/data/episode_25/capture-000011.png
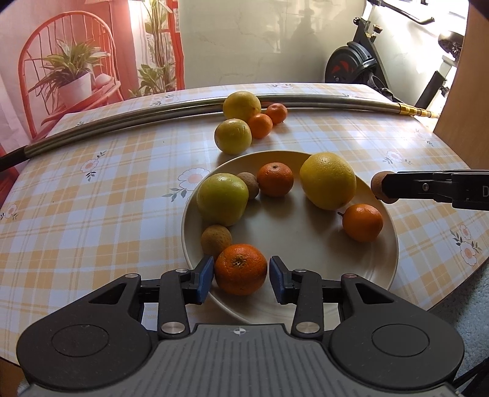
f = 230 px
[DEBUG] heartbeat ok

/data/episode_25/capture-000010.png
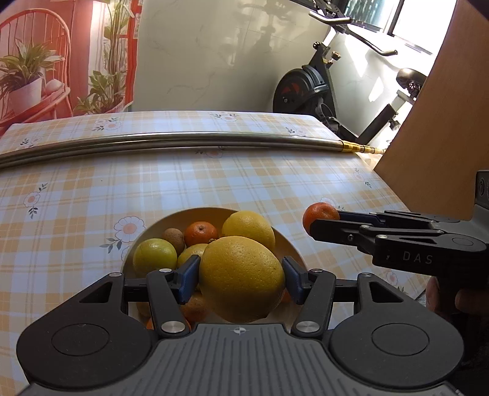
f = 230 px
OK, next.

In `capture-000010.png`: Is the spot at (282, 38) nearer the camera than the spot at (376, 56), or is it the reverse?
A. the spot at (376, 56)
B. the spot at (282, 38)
A.
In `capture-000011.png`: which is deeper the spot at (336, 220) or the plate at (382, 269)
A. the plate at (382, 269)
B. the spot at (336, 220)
B.
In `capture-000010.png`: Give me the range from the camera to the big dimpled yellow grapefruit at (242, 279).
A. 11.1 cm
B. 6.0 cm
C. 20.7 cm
A.
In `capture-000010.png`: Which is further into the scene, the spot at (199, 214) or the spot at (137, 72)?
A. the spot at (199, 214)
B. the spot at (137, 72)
B.
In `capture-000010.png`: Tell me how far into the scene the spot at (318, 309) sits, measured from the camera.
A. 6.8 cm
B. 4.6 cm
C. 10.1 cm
A.
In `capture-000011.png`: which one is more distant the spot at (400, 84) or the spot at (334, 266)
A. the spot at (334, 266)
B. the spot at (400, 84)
B.
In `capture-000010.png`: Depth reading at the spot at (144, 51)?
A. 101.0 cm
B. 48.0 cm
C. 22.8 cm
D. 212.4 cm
A.
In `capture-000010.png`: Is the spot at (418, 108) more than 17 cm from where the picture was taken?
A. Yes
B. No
A.
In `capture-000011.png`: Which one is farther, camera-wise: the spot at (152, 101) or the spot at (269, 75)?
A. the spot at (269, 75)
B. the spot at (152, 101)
A.
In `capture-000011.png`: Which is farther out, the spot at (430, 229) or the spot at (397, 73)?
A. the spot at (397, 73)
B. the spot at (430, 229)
A.
